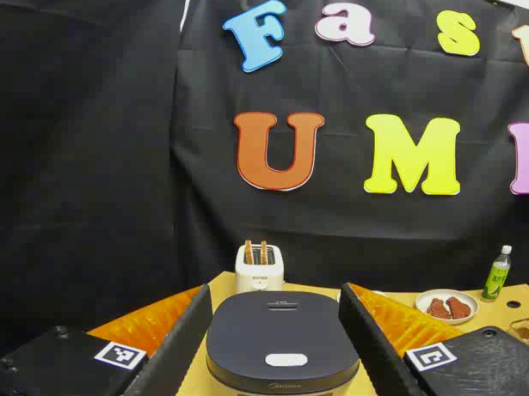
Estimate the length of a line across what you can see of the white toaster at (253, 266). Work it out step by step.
Actual size: about 11.4 cm
Opposite edges: (234, 267), (283, 265)
Size in the image = sqrt((283 - 234)^2 + (267 - 265)^2) = 49 px
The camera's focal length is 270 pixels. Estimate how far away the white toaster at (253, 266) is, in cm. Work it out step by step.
Distance from the camera = focal length * actual size / size in the image = 270 * 11.4 / 49 = 62.8 cm
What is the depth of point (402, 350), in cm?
7.5
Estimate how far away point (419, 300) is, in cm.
64.5
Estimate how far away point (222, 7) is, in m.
0.91
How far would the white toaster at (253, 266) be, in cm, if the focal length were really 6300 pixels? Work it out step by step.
Distance from the camera = focal length * actual size / size in the image = 6300 * 11.4 / 49 = 1465.7 cm
